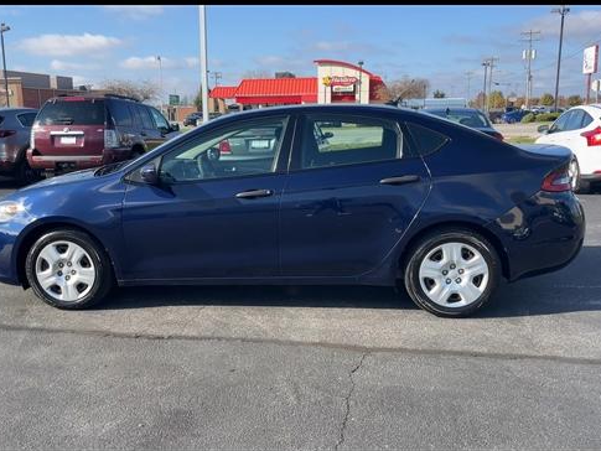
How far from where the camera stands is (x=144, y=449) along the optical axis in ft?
8.37

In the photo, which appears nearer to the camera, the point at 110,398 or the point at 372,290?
the point at 110,398

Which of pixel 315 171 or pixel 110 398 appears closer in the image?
pixel 110 398

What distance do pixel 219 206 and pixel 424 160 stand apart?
5.27ft

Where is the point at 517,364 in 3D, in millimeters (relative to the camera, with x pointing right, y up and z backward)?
(1367, -883, -3462)

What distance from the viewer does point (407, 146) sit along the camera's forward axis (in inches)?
164

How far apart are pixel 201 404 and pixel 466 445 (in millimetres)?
1392

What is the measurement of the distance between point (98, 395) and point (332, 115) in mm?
2643

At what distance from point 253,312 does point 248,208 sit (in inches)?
34.1

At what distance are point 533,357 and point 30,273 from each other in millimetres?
3826

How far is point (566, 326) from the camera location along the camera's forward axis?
4.08 meters

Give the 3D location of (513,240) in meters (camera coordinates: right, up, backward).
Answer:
(1.61, -0.12, -4.15)

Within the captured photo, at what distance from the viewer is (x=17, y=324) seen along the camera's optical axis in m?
4.02

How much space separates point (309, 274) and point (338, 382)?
115cm

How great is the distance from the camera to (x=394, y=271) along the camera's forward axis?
13.8 feet

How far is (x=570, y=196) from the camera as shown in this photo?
429 cm

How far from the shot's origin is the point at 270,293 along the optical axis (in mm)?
4748

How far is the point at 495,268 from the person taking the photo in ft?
13.6

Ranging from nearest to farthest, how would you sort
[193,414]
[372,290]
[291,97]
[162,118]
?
1. [193,414]
2. [372,290]
3. [162,118]
4. [291,97]

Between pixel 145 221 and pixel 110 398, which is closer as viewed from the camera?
pixel 110 398

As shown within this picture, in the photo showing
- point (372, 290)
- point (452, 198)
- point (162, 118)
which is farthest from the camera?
point (162, 118)

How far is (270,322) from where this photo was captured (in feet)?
13.4

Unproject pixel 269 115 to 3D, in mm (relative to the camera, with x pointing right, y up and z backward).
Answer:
(-248, 870, -4208)
